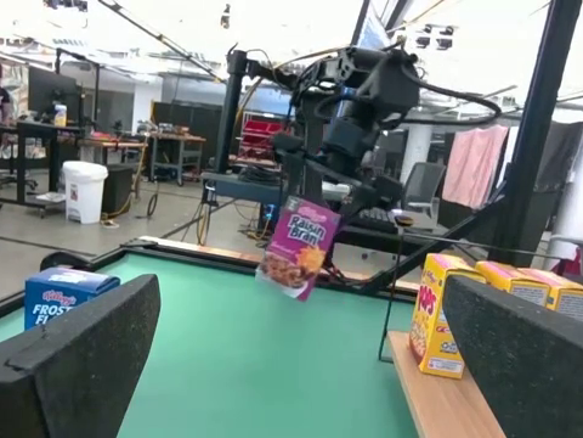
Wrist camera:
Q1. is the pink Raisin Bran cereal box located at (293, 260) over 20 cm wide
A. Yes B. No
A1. B.

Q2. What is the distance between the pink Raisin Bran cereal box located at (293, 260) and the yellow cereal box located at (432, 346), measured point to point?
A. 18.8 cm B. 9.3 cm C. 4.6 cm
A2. A.

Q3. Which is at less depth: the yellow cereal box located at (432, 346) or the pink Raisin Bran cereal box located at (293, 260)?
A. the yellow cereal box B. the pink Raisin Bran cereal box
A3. A.

